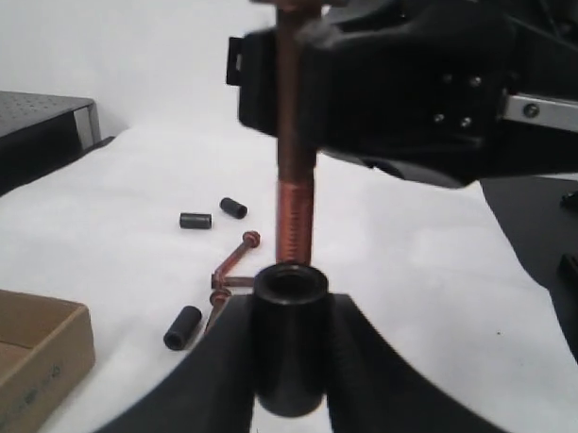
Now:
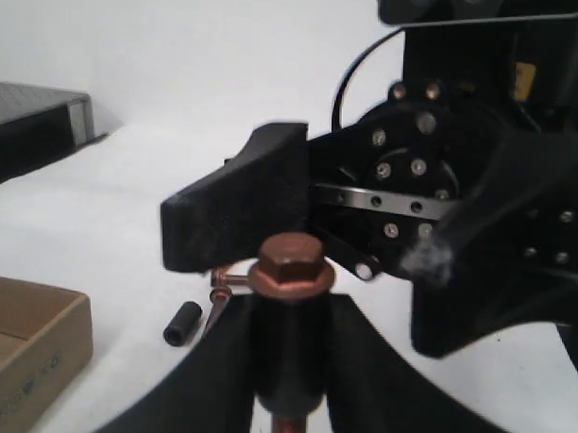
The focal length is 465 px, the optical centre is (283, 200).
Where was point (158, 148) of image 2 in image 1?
[162, 150]
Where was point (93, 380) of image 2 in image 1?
[96, 387]
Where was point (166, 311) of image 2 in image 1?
[167, 316]
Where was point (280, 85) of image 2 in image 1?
hidden
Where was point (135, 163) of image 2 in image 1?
[140, 167]
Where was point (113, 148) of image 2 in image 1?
[118, 151]
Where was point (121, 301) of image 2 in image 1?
[123, 307]
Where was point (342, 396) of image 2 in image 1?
on the gripper
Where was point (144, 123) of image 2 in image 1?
[149, 125]
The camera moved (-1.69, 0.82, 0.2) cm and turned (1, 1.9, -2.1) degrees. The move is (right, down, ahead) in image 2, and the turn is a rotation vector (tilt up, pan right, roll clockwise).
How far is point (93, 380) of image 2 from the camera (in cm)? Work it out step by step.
In image 1: (96, 387)
Lens distortion: small
With the camera's turn undone = (96, 387) rotated by (-1, -1.9, 2.1) degrees = (69, 392)
Parallax in x = 69 - 93 = -24 px
Pixels from centre = 69 - 283 = -214 px
Depth = (focal length * move right - pixels from centre * move ahead) / parallax = (465 * (-1.69) - (-214) * 0.2) / (-24) = (-785.85 - (-42.8)) / (-24) = -743.05 / (-24) = 31.0 cm
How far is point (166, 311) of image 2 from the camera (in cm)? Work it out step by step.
In image 1: (167, 316)
Lens distortion: small
With the camera's turn undone = (167, 316) rotated by (-1, -1.9, 2.1) degrees = (146, 321)
Parallax in x = 146 - 166 = -20 px
Pixels from centre = 146 - 283 = -137 px
Depth = (focal length * move right - pixels from centre * move ahead) / parallax = (465 * (-1.69) - (-137) * 0.2) / (-20) = (-785.85 - (-27.4)) / (-20) = -758.45 / (-20) = 37.9 cm
